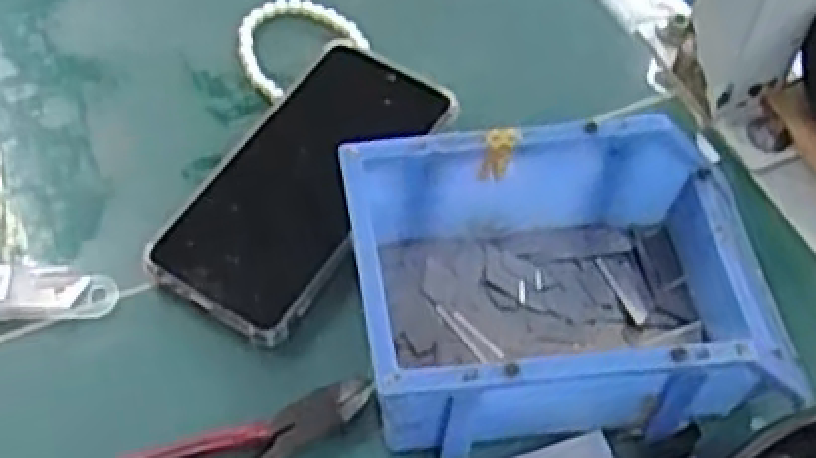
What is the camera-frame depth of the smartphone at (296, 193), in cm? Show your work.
Edge pixels: (388, 62), (203, 311)
True size across the view: about 15.0 cm
Size in pixels = sqrt((388 - 203)^2 + (311 - 62)^2) = 310 px
Focal length: about 1150 px
Depth = focal length * true size / size in pixels = 1150 * 15.0 / 310 = 55.6 cm
